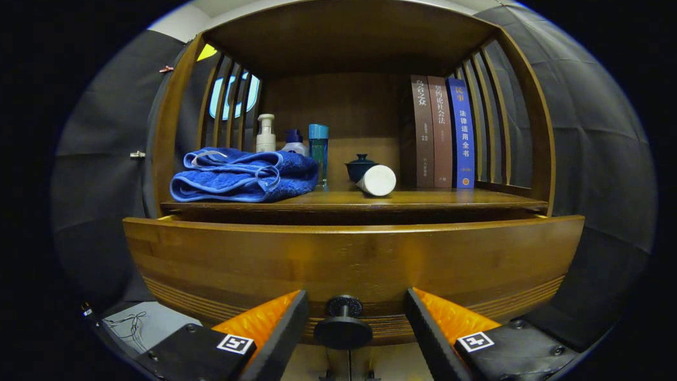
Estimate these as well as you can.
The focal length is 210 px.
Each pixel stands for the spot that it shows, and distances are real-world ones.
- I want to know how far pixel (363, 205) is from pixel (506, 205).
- about 165 mm
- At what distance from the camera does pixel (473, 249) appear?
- about 130 mm
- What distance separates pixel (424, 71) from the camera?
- about 480 mm
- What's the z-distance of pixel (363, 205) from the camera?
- about 197 mm
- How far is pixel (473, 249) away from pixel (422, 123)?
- about 316 mm
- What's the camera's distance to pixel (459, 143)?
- about 355 mm
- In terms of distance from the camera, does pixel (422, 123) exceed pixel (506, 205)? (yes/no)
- yes
